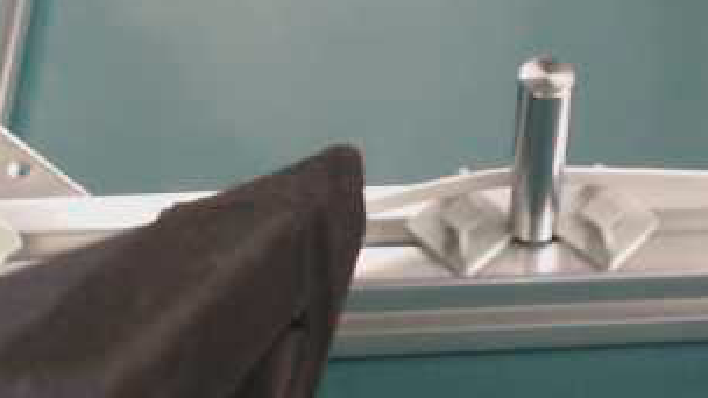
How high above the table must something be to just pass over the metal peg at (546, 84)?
84 millimeters

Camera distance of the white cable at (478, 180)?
358 millimeters

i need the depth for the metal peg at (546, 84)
317 millimeters

